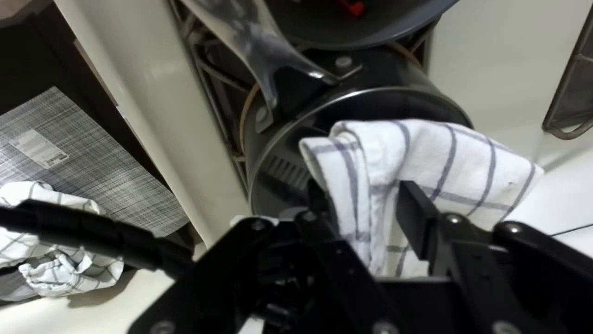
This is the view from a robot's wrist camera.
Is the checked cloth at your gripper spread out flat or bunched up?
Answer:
It is bunched up and draped in folds.
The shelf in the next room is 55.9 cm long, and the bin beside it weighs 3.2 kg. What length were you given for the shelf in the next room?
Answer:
The shelf in the next room is 55.9 cm long.
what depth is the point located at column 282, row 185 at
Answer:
8.9 inches
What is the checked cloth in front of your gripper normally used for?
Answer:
It is normally used for drying dishes or wiping things in a kitchen.
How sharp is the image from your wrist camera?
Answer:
Somewhat soft and blurry.
